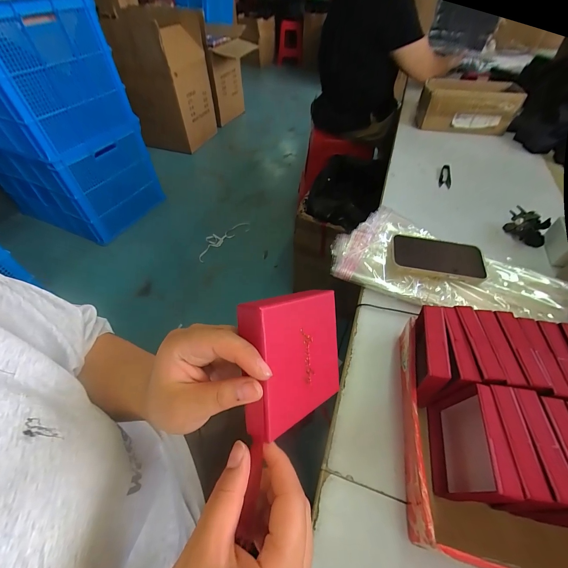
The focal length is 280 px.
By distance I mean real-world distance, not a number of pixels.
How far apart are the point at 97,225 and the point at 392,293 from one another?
1766 millimetres

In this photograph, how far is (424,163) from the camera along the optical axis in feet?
2.485

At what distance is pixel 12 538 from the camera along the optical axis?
153 mm

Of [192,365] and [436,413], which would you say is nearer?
[192,365]

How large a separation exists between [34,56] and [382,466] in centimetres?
178.7

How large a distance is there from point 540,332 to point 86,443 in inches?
17.82

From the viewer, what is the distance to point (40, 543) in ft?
0.529

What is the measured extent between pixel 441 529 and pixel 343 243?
1.305 ft

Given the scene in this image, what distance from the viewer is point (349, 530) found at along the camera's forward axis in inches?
10.93

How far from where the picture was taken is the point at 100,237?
1.736 metres

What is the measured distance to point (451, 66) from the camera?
1.332m

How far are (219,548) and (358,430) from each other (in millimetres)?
233

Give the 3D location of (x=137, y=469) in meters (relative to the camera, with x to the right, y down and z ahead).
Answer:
(-0.125, 0.158, 0.237)

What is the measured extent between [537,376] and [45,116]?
1.819 metres

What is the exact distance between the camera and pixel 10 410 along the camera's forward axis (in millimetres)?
183

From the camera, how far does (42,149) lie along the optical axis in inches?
50.68

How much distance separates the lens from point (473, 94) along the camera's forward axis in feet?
2.690

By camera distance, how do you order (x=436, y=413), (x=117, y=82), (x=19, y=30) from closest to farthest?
(x=436, y=413) < (x=19, y=30) < (x=117, y=82)

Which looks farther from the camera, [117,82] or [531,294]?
[117,82]

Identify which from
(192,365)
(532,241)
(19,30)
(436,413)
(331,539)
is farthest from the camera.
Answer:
(19,30)

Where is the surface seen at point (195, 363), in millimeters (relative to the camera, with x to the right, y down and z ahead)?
(-60, 55, 191)

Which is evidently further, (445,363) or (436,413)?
(436,413)

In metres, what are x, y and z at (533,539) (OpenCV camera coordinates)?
(0.241, 0.246, 0.268)
